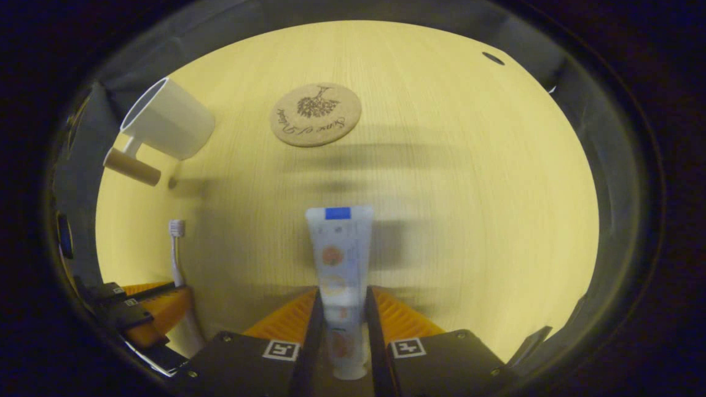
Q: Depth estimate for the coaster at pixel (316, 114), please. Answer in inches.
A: 6.8in from the camera.
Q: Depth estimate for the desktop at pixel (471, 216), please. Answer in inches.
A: 5.7in from the camera.
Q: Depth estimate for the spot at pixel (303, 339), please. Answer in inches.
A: 2.8in from the camera.
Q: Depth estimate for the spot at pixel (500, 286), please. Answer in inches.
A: 5.1in from the camera.
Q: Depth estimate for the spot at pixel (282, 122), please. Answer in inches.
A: 6.8in from the camera.
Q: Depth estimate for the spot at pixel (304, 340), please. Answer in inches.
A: 2.7in from the camera.
